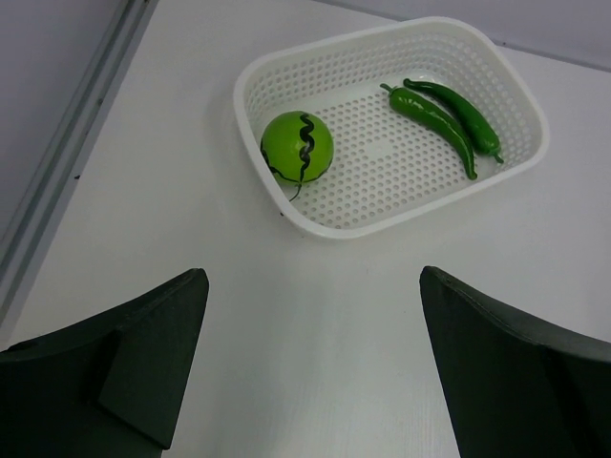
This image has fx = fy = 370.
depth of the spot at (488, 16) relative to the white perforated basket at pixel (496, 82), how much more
112 mm
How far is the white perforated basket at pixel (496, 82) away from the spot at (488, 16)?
193 mm
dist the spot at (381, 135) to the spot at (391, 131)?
18 mm
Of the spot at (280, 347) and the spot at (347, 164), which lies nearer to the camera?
the spot at (280, 347)
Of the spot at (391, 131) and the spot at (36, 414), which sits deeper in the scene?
the spot at (391, 131)
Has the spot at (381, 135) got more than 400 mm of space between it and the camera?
yes
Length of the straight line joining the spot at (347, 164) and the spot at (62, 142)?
360 mm
